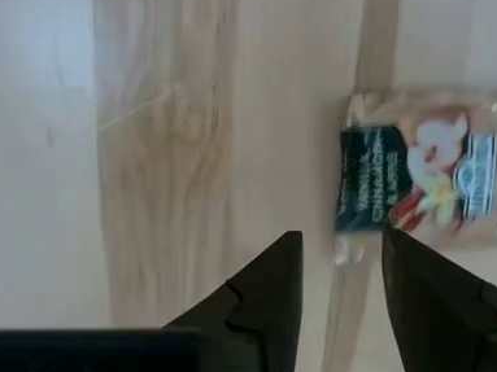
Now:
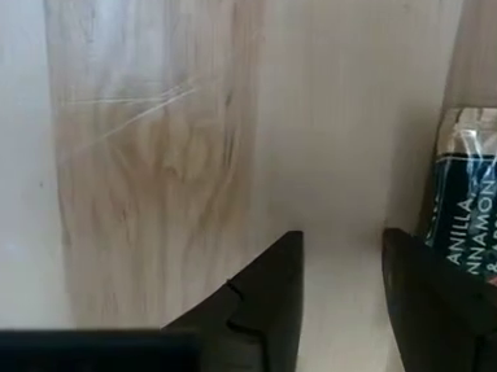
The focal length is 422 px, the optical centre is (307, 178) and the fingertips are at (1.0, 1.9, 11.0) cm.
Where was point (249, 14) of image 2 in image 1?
[227, 33]
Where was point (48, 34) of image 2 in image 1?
[96, 47]
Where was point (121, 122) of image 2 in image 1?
[143, 102]
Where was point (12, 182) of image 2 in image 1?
[65, 146]
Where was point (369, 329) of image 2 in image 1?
[316, 255]
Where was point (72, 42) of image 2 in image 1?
[111, 50]
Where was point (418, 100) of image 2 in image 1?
[328, 93]
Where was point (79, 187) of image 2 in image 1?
[113, 149]
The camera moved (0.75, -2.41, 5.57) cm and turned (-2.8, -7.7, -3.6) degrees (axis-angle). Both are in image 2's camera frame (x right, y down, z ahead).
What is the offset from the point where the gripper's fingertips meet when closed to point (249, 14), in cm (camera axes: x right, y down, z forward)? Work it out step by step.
Same point in image 1: (227, 33)
Lens distortion: small
Without the rotation = (227, 33) rotated by (2.8, 7.7, 3.6) degrees = (294, 9)
Shift in x = 294 - 249 = 45 px
Pixels from centre = 294 - 307 = -13 px
Depth = (focal length * move right - pixels from centre * move ahead) / shift = (422 * 0.75 - (-13) * 5.57) / 45 = (316.5 - (-72.41)) / 45 = 388.91 / 45 = 8.6 cm
Right of the camera = (x - centre x) * depth / focal length = (249 - 307) * 8.6 / 422 = -1.2 cm
Down from the camera = (y - centre y) * depth / focal length = (14 - 178) * 8.6 / 422 = -3.3 cm
From the fingertips = (right, down, depth) - fingertips = (-1.2, -3.3, 8.6) - (1.0, 1.9, 11.0) = (-2.2, -5.2, -2.4) cm
Between the fingers? no
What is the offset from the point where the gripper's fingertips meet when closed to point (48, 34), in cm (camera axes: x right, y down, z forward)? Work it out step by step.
Same point in image 1: (96, 47)
Lens distortion: small
Without the rotation = (96, 47) rotated by (2.8, 7.7, 3.6) degrees = (169, 21)
Shift in x = 169 - 48 = 121 px
Pixels from centre = 169 - 307 = -138 px
Depth = (focal length * move right - pixels from centre * move ahead) / shift = (422 * 0.75 - (-138) * 5.57) / 121 = (316.5 - (-768.66)) / 121 = 1085.16 / 121 = 9.0 cm
Right of the camera = (x - centre x) * depth / focal length = (48 - 307) * 9.0 / 422 = -5.5 cm
Down from the camera = (y - centre y) * depth / focal length = (34 - 178) * 9.0 / 422 = -3.1 cm
From the fingertips = (right, down, depth) - fingertips = (-5.5, -3.1, 9.0) - (1.0, 1.9, 11.0) = (-6.5, -5.0, -2.0) cm
Between the fingers? no
